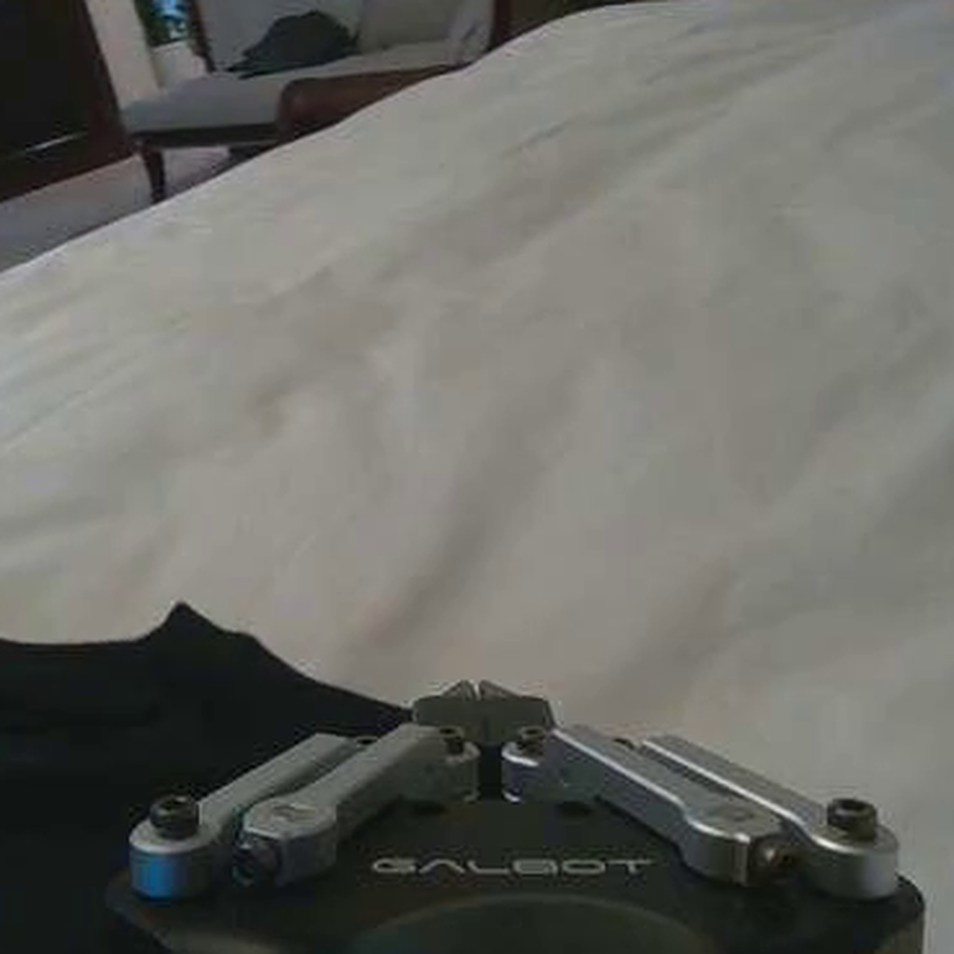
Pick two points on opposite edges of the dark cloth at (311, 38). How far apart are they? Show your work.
Actual span ≈ 38.0 cm
Edges: (246, 50), (347, 32)
Apparent span = √((347 − 246)² + (50 − 32)²) = 103 px
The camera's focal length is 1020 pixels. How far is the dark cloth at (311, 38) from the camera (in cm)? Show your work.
Distance from the camera = focal length × actual span ÷ apparent span = 1020 × 38.0 ÷ 103 = 376.3 cm
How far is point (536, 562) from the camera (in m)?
0.315
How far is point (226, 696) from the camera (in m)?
0.291
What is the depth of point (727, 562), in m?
0.296
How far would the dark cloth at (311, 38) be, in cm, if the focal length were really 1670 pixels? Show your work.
Distance from the camera = focal length × actual span ÷ apparent span = 1670 × 38.0 ÷ 103 = 616.1 cm
